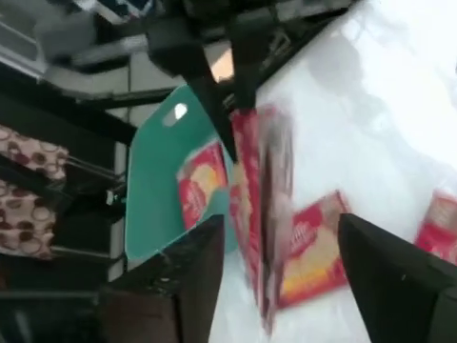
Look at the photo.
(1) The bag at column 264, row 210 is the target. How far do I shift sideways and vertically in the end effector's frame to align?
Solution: Go 3 millimeters left and 20 millimeters down.
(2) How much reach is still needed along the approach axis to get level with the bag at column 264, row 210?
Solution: The bag at column 264, row 210 is 51 millimeters ahead.
